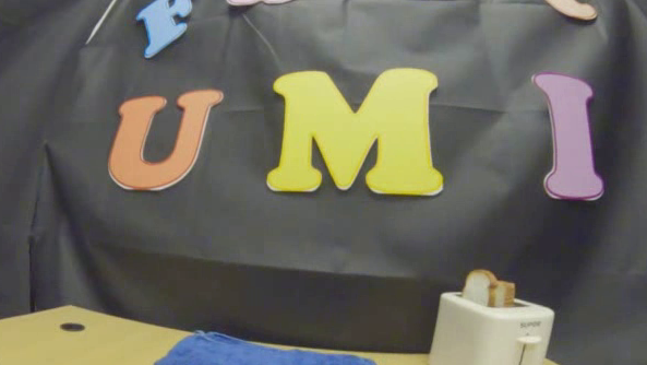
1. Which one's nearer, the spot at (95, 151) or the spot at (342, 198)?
The spot at (342, 198).
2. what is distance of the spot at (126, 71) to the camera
94.9 cm.
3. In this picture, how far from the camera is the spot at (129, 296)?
69.8 cm.
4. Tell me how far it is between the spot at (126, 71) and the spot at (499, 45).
107.1 cm.
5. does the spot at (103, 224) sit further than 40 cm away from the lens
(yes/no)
Yes.
